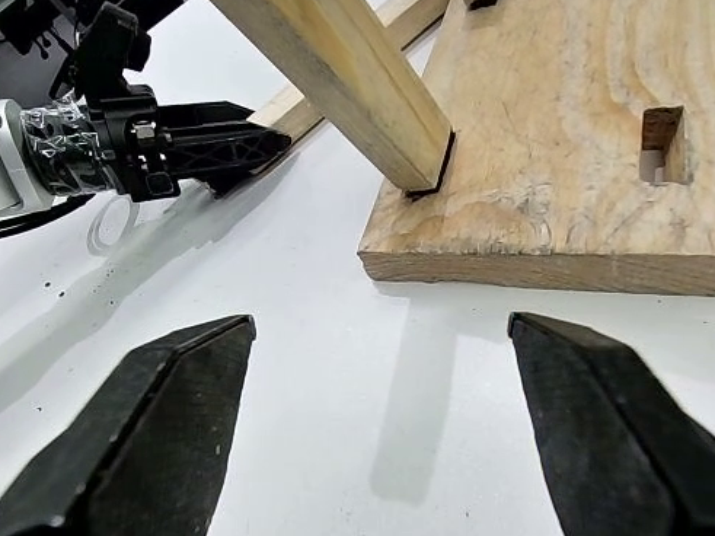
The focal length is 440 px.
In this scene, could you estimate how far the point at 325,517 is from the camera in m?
0.157

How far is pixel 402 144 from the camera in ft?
0.566

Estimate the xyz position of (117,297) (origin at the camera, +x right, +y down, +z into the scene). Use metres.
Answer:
(-0.154, 0.020, 0.294)

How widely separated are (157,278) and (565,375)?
269 millimetres

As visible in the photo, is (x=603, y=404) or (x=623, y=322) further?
(x=623, y=322)

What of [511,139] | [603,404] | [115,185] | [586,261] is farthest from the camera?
[115,185]

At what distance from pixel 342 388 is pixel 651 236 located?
12.6cm

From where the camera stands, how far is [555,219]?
156 mm

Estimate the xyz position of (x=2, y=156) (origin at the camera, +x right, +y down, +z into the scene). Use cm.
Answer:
(-19.1, -6.0, 25.5)

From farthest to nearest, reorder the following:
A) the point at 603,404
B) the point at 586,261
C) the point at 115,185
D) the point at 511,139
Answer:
the point at 115,185
the point at 511,139
the point at 586,261
the point at 603,404

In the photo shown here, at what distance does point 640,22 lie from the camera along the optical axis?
0.194 m

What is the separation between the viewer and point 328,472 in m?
0.166

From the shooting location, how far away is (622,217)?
0.145 metres

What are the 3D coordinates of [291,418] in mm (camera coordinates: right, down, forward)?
(-28, 64, 186)

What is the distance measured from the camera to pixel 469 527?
0.441 feet

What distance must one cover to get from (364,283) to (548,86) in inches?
4.70

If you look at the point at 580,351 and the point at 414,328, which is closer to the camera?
the point at 580,351

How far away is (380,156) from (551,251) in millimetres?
74

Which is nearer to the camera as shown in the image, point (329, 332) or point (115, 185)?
point (329, 332)

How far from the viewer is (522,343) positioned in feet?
0.309

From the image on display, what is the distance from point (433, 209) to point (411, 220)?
0.034 feet

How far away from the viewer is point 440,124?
0.194m
